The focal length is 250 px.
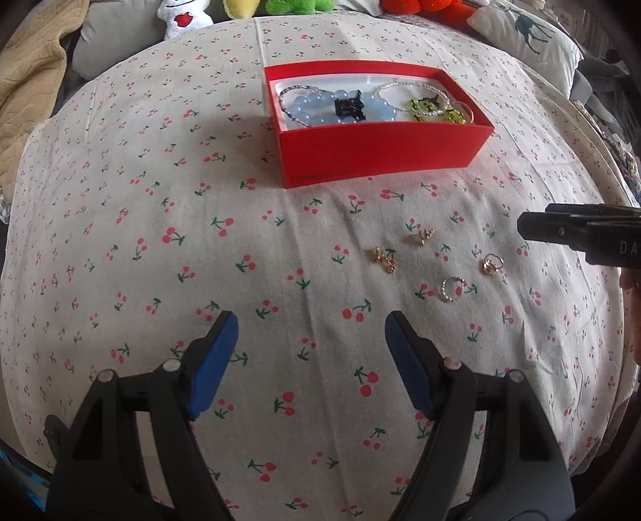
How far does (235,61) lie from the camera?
0.823 feet

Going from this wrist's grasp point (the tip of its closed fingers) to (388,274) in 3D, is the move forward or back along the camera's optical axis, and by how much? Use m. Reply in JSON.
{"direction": "forward", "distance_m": 0.019}

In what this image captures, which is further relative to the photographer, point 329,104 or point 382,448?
point 329,104

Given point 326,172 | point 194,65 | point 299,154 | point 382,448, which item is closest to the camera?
point 382,448

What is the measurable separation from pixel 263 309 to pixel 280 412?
5.9 cm

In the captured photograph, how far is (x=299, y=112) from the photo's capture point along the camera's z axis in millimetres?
153

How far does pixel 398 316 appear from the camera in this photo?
0.101 metres

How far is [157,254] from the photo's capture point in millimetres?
145

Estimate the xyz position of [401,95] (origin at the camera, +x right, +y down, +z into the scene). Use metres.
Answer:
(0.082, -0.141, 0.178)

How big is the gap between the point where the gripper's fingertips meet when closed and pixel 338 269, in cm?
3.5

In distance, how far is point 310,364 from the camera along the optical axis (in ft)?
0.407

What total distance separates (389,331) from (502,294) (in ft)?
0.352

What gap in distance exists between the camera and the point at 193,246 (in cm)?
14.8

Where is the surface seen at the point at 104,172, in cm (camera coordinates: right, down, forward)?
(-22.1, -8.6, 18.6)

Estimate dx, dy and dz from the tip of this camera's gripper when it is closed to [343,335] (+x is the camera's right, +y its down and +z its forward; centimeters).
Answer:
(1.9, 1.2, 0.2)

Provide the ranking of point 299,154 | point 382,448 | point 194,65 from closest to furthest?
point 382,448 → point 299,154 → point 194,65

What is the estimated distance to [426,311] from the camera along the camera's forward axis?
0.138m

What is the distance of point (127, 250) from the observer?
0.477 feet

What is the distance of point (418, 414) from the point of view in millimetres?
107

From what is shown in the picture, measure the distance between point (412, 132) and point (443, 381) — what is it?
14.9 cm

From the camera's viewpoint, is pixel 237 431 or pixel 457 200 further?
pixel 457 200

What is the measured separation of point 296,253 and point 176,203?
9.8 cm

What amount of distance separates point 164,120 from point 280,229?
19.6 cm

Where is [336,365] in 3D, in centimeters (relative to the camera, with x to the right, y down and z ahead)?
(1.4, 6.1, 12.4)

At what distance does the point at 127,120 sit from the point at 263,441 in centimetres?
35.9

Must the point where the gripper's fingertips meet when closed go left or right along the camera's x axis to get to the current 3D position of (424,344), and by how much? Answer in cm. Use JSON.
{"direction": "right", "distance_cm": 4.4}

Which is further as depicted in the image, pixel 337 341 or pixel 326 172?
pixel 326 172
